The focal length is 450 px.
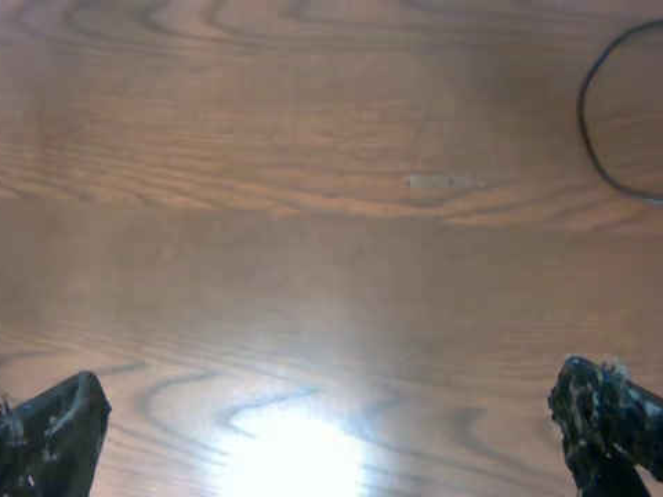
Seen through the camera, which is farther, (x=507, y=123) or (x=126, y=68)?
(x=126, y=68)

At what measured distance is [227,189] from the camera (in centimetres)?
50.8

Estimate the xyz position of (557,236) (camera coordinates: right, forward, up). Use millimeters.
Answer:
(222, 447, 12)

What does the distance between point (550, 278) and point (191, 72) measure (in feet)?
1.525

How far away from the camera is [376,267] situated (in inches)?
18.49

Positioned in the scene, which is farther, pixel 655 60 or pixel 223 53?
pixel 223 53

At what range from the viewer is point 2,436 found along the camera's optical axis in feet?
0.218

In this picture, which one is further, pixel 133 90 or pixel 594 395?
pixel 133 90

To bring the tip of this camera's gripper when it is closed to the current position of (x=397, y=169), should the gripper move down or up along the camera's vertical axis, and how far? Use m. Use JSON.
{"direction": "up", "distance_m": 0.119}

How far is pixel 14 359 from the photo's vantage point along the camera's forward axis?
20.35 inches

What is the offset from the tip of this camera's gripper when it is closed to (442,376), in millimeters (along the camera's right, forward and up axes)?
(112, 349, -91)

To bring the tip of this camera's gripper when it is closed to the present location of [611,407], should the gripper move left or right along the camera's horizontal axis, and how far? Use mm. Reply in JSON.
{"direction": "right", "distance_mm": 51}

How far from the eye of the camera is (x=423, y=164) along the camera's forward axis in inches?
18.82

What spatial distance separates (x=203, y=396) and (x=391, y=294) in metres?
0.228

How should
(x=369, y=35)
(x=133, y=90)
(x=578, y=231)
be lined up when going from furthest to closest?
(x=133, y=90), (x=369, y=35), (x=578, y=231)

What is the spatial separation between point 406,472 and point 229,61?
19.41 inches

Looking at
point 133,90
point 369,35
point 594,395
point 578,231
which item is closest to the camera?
point 594,395

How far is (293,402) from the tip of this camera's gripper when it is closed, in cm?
38.9

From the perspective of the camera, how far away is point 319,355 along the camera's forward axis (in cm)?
46.5

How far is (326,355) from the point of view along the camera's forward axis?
0.464 m

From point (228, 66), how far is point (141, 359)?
35.6 centimetres

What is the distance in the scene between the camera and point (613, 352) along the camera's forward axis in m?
0.424

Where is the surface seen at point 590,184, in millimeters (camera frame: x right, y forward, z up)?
(257, 450, 64)

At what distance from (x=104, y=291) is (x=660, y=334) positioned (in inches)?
22.72

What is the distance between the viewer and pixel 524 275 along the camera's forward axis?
446 millimetres

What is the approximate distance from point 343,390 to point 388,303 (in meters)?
0.100

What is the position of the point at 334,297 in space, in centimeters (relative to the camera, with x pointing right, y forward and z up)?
(0.3, 47.1, -5.1)
